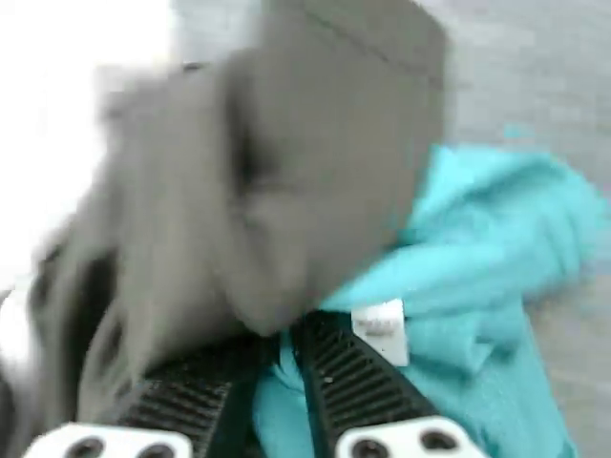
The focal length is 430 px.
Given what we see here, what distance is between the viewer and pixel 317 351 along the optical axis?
10.3 centimetres

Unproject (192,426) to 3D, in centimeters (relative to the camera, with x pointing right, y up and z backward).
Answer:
(-1.9, -3.6, -7.9)

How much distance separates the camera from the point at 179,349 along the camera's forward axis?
3.92 inches

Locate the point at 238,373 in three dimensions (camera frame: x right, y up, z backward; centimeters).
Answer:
(-1.3, -3.3, -9.7)

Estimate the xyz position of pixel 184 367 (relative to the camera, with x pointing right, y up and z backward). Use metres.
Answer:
(-0.025, -0.032, -0.097)

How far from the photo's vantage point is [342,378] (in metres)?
0.093

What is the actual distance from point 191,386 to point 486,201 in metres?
0.094

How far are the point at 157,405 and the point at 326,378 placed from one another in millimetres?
35

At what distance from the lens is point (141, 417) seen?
81 millimetres

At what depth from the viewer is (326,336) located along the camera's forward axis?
11.0 centimetres

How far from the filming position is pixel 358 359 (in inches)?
3.91

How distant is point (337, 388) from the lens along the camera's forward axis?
8.9cm

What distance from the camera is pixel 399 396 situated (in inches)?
3.35

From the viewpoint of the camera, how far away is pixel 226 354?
105 millimetres
